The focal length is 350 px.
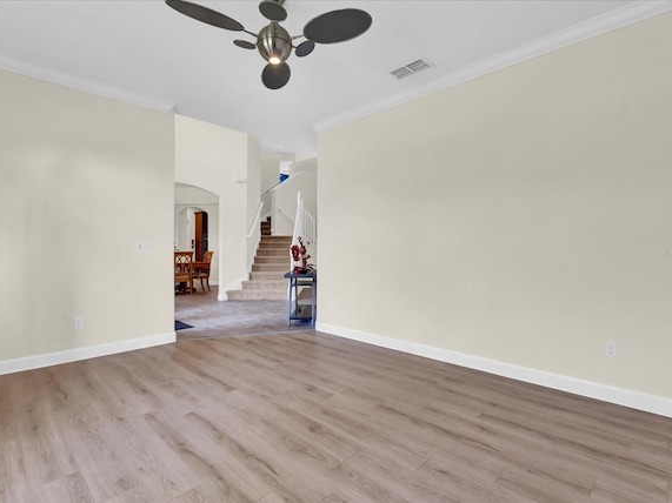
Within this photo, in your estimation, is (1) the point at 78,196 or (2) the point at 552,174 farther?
(1) the point at 78,196

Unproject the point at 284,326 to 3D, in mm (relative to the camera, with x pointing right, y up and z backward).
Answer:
(-791, -1136, -5298)

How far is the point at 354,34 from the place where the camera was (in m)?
2.12

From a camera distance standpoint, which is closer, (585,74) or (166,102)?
(585,74)

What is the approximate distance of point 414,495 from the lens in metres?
1.72

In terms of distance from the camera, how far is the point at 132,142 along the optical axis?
4.10 metres

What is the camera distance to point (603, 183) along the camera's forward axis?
2.79 metres

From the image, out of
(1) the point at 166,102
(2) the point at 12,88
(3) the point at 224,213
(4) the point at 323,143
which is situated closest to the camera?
(2) the point at 12,88

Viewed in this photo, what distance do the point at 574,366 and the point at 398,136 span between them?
9.55 ft

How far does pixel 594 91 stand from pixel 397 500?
10.7 feet

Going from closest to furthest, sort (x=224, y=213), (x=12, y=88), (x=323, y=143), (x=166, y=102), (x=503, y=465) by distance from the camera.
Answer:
(x=503, y=465) < (x=12, y=88) < (x=166, y=102) < (x=323, y=143) < (x=224, y=213)

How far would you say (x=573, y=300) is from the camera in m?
2.92

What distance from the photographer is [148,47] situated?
3.15m

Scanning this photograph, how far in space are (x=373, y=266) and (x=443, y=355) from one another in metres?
1.33

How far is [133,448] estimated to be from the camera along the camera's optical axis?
2.09 metres

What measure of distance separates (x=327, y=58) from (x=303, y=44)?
98 cm

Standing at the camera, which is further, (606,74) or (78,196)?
(78,196)

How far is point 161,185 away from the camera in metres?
4.36

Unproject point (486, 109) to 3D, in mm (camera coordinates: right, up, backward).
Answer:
(1473, 1389, -3434)

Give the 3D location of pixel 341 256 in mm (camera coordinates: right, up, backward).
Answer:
(78, -73, -4806)

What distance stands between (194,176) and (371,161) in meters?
4.85

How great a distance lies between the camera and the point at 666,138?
254cm

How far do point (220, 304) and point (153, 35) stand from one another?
201 inches
